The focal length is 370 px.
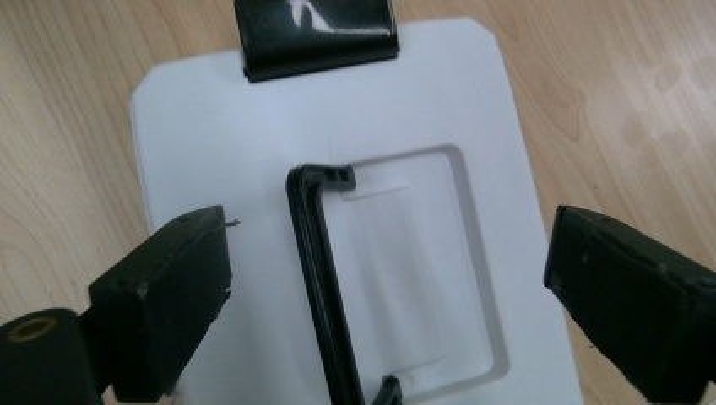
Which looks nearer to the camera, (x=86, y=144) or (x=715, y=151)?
(x=86, y=144)

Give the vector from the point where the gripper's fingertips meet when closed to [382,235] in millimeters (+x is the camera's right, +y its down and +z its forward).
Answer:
(3, 9, 56)

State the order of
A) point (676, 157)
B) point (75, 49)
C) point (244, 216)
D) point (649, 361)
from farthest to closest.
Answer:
point (676, 157), point (75, 49), point (244, 216), point (649, 361)

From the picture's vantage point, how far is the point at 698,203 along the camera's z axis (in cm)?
21.3

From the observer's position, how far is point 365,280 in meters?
0.165

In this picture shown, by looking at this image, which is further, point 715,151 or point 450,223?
point 715,151

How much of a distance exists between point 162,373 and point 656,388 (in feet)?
0.289

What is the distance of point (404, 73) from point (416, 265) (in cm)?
8.9

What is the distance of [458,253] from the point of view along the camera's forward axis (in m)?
0.173

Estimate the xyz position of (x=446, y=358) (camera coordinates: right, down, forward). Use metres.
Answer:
(0.041, 0.072, 0.169)

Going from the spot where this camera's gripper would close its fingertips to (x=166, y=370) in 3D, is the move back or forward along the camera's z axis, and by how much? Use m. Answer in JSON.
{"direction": "back", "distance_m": 0.044}

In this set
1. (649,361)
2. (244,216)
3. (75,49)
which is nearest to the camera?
(649,361)

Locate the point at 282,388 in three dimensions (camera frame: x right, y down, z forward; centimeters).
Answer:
(-3.2, 8.0, 15.6)

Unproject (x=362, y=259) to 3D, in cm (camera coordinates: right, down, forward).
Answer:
(0.2, 2.6, 16.6)

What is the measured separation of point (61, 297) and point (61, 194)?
4.9 centimetres

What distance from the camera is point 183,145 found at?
0.156 metres

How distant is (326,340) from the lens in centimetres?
12.1

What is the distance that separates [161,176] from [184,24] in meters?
0.086

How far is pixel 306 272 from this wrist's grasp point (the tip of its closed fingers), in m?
0.032

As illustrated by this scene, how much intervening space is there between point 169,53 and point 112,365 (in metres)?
0.168

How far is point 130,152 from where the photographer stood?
18.0 centimetres

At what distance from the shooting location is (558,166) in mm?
205

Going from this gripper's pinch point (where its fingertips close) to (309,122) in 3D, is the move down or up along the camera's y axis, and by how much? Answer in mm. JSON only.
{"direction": "up", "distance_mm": 42}

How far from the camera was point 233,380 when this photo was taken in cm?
15.4

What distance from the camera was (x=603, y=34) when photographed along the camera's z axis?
212 millimetres

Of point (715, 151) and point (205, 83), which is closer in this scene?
point (205, 83)

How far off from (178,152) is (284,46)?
0.064 meters
